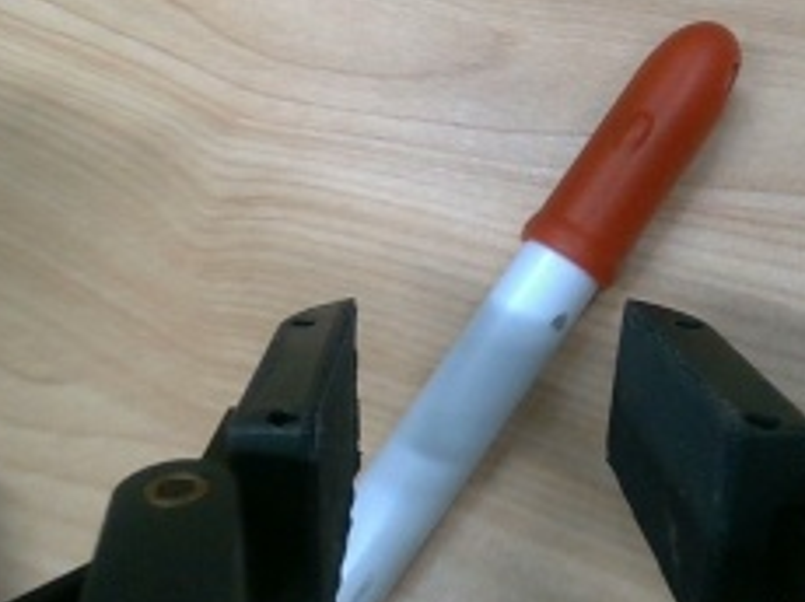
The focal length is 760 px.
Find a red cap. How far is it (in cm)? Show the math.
Position in the image: (635, 155)
Endpoints: (567, 256), (718, 25)
Apparent size = sqrt((718 - 567)**2 + (256 - 25)**2) = 276 px
Real size ~ 4.6 cm
Depth = focal length * real size / apparent size = 760 * 4.6 / 276 = 12.7 cm
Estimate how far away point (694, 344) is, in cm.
8.5
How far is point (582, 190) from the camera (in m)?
0.122
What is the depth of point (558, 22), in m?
0.147
